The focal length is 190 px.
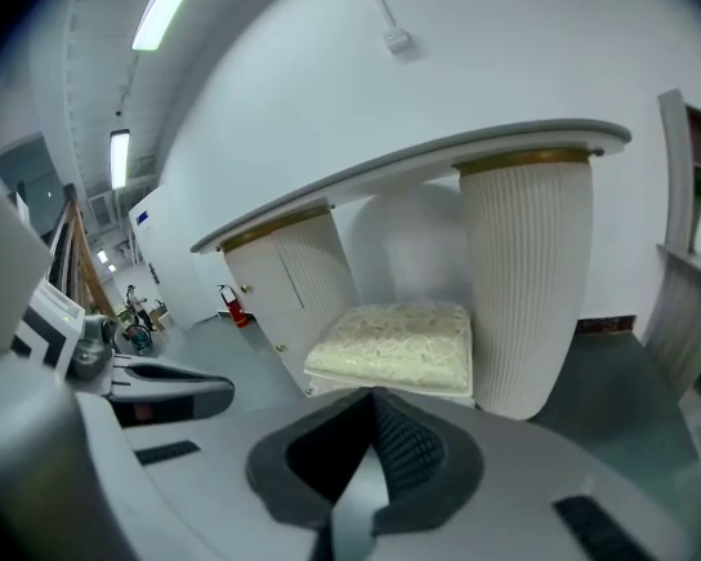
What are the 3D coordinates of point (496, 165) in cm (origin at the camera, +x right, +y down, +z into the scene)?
(23.3, -19.3, 24.0)

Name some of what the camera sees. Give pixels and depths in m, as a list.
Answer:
- stool (398, 342): 0.373 m

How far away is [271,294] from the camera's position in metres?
0.55

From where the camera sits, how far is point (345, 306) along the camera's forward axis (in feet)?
2.06

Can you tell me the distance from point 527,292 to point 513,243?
10.1 centimetres

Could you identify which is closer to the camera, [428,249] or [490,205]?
[490,205]

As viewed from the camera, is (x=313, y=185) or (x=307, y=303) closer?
(x=313, y=185)

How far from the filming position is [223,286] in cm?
177.4

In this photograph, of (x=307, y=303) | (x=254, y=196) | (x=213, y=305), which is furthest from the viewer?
(x=213, y=305)

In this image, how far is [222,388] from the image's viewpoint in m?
0.14

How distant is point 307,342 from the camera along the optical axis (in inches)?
23.42

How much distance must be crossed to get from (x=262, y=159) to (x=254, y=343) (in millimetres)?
1346

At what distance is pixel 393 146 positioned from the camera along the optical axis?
2.225ft

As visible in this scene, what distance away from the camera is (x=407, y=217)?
2.512 ft

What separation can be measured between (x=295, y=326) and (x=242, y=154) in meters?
1.20

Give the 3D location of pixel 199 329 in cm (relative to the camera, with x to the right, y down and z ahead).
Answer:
(-207.9, 64.1, 231.1)

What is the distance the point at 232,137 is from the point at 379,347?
1.56m

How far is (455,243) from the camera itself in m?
0.71
